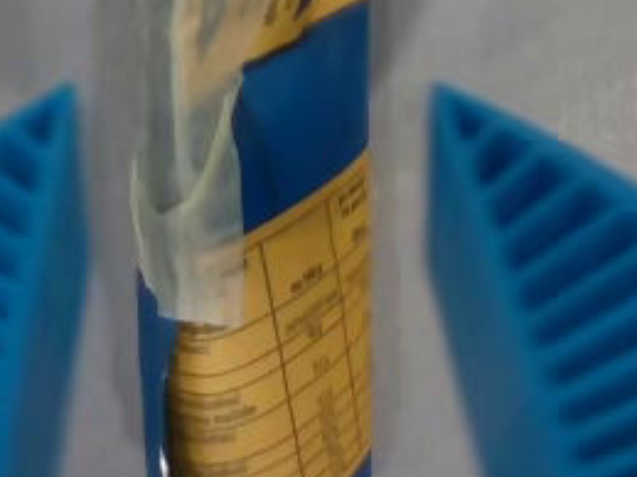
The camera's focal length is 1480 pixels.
| distance camera to pixel column 286, row 252 | 206 millimetres |
| camera depth of pixel column 252, row 65 | 195 millimetres |
| pixel column 284, row 8 depth (from camera) | 193 millimetres |
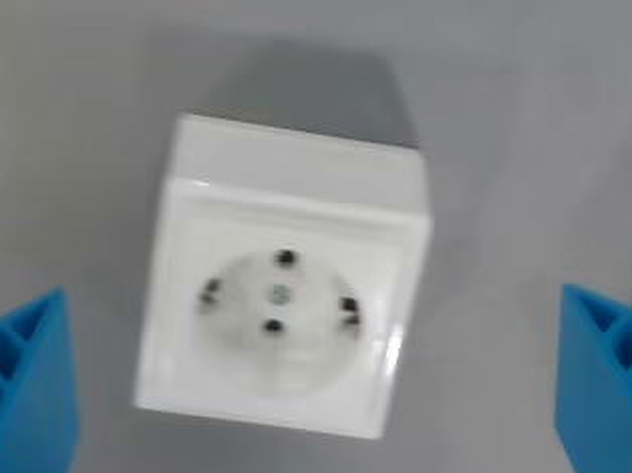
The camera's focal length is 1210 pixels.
| distance camera to pixel column 272, row 5 | 307 millimetres |
| camera depth of pixel column 168, row 274 | 281 millimetres |
| pixel column 170, row 87 depth (from camera) | 315 millimetres |
